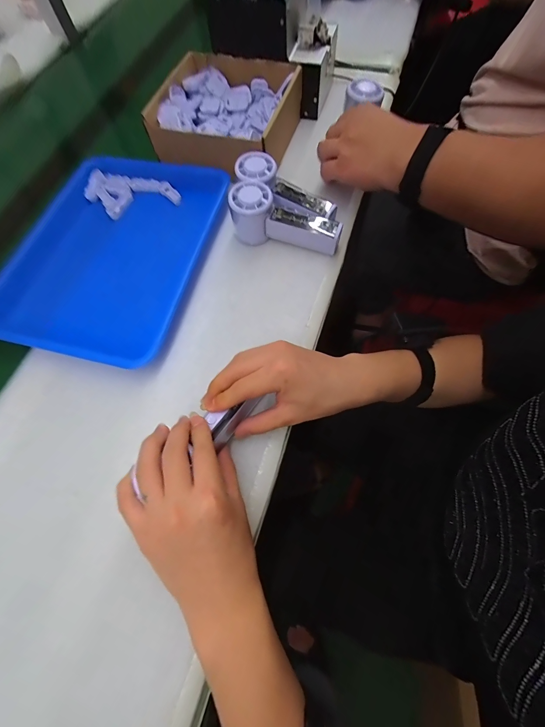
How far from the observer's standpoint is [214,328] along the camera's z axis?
390 millimetres

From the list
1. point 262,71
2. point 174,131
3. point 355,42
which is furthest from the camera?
point 355,42

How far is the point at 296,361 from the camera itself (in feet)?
0.866

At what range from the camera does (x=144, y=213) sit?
0.478 metres

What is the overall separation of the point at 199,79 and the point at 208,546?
0.681 meters

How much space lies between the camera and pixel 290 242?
1.378 feet

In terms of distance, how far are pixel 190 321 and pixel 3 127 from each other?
0.702m

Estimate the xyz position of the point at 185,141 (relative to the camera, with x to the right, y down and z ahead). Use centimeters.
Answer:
(-13.1, -33.1, 45.7)

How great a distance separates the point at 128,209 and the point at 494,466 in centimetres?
60.8

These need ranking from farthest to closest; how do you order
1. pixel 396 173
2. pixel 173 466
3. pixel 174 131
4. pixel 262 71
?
pixel 262 71, pixel 174 131, pixel 396 173, pixel 173 466

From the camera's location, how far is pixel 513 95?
37.4 cm

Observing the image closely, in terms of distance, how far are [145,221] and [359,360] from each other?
40.3 cm

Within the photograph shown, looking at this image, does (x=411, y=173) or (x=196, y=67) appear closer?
(x=411, y=173)

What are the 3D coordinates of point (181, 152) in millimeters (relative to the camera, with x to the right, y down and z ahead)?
(-141, -326, 472)

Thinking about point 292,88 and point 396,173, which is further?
point 292,88

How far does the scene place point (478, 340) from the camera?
357 mm

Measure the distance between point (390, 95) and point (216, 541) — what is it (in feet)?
2.566

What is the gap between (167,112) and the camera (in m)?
0.466

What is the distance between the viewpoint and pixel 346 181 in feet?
1.325

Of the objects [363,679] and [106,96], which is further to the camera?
[106,96]

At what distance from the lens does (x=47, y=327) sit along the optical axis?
0.409m

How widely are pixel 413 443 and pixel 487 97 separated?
533mm

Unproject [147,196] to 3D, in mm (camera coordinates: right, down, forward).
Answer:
(-199, -265, 483)
